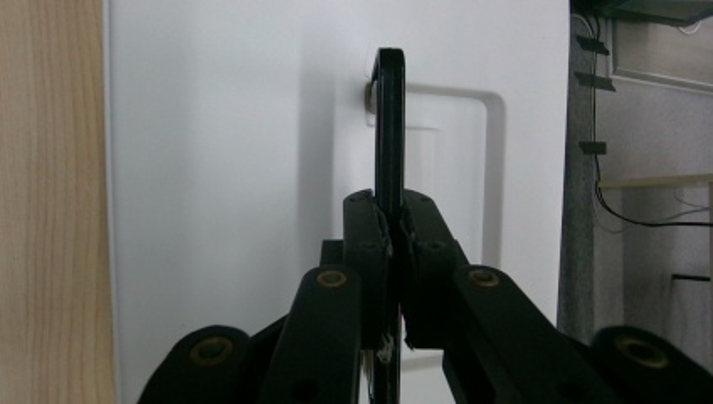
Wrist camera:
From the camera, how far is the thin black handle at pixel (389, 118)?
Roughly 0.10 m.
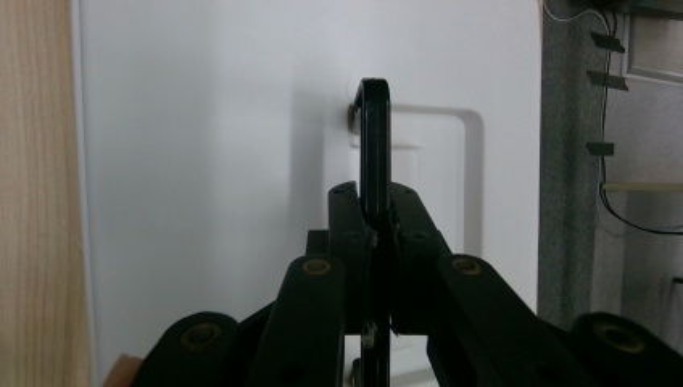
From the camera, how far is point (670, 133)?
Roughly 1.39 m.
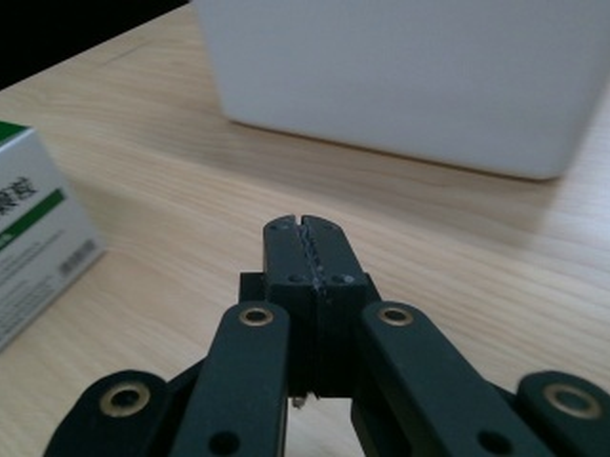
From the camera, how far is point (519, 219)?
Roughly 0.20 m.
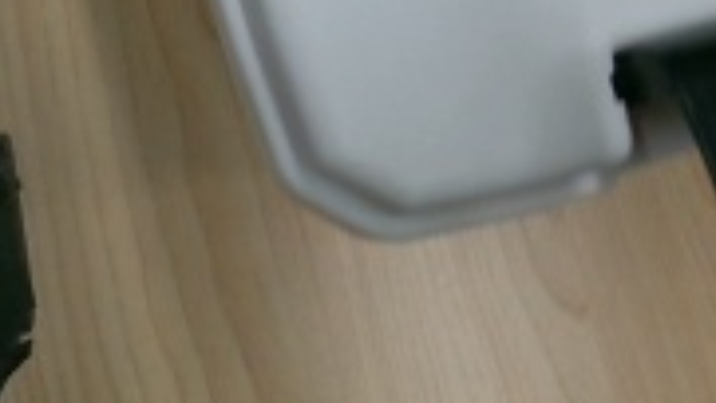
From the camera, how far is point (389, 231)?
Roughly 0.14 m.
